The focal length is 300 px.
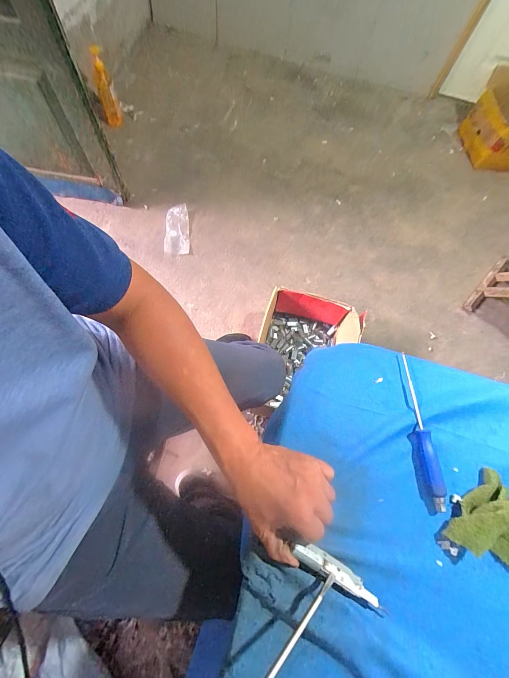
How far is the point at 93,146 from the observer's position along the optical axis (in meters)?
0.971

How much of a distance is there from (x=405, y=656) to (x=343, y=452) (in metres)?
0.196

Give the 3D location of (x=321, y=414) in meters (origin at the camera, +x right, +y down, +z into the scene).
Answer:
(0.086, 0.097, 0.393)

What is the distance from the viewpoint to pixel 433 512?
0.359 m

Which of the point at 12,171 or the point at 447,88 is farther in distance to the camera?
the point at 447,88

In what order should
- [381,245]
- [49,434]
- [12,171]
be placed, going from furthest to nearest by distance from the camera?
[381,245] > [49,434] > [12,171]

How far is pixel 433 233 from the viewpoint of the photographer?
52.34 inches

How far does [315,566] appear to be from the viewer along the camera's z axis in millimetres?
316

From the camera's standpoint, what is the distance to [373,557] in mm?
338

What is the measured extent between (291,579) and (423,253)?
1.339m

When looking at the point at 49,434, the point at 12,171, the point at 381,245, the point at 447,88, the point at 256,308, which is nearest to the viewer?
the point at 12,171

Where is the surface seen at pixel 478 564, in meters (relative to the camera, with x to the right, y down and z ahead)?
(0.255, 0.256, 0.346)

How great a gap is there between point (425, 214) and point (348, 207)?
0.345 metres

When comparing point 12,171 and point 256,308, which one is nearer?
point 12,171

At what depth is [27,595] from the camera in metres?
0.367

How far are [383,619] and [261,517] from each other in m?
0.166

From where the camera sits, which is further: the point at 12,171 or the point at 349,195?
the point at 349,195

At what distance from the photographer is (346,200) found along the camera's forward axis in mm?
1407

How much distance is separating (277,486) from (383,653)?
19.1cm

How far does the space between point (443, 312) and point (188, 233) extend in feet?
3.481

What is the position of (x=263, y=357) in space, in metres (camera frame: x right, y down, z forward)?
(0.018, 0.039, 0.628)

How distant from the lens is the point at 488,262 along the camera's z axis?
4.219 feet

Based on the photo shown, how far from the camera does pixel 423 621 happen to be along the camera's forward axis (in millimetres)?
322
